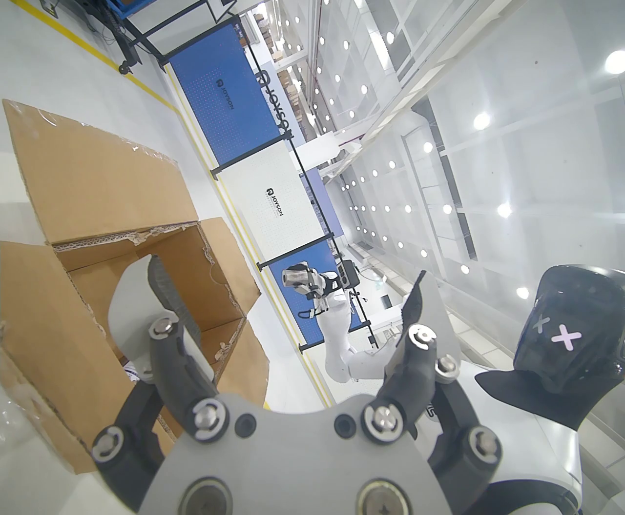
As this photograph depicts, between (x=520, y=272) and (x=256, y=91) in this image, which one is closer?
(x=256, y=91)

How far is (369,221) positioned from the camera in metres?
7.42

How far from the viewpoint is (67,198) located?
0.654ft

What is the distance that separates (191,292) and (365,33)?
20.819 feet

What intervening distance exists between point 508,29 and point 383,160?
11.902 feet

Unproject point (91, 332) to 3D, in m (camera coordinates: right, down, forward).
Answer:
(-0.181, 0.062, 0.194)

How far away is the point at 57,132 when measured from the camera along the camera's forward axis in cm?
19.7

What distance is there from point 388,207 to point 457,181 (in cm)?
241.8

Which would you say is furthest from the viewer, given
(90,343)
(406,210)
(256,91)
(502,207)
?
(406,210)

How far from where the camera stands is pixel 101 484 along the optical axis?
0.24 meters

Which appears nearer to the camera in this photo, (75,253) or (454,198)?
(75,253)

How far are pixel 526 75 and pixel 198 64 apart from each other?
14.932ft

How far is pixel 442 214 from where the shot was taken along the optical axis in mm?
5316

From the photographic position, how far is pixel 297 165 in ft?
11.37

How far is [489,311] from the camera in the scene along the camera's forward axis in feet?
16.17

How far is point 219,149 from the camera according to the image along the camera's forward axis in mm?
3031

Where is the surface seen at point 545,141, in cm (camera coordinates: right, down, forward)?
(360.8, -176.1, 310.3)

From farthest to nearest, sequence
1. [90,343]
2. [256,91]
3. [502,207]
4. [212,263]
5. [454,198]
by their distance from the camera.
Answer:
[454,198] → [502,207] → [256,91] → [212,263] → [90,343]

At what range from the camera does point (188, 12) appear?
2.19 metres

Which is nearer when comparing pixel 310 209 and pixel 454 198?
pixel 310 209

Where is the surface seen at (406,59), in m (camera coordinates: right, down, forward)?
(2.034, -3.821, 4.171)

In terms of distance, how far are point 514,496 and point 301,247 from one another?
3.07 metres

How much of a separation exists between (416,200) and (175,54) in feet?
18.34
